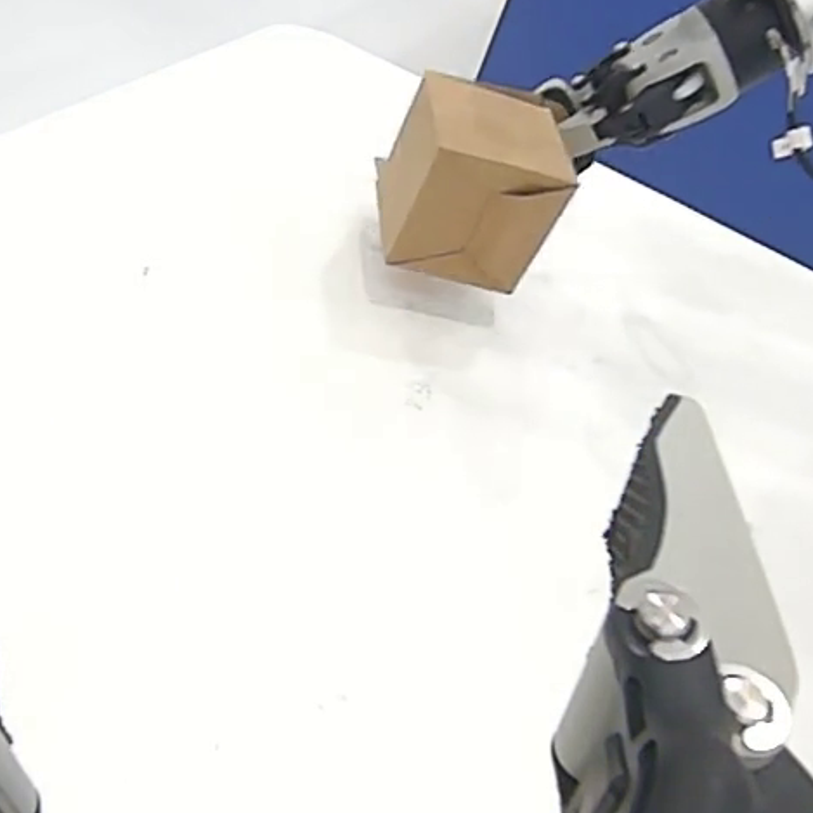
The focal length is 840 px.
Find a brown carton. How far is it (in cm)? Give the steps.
Pixel: (474, 182)
Edges: (451, 278), (497, 91)
Apparent size = sqrt((497 - 451)**2 + (278 - 91)**2) = 193 px
True size ~ 11.3 cm
Depth = focal length * true size / apparent size = 840 * 11.3 / 193 = 49.2 cm
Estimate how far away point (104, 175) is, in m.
0.523
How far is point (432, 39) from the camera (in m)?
2.996
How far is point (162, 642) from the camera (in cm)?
31.1
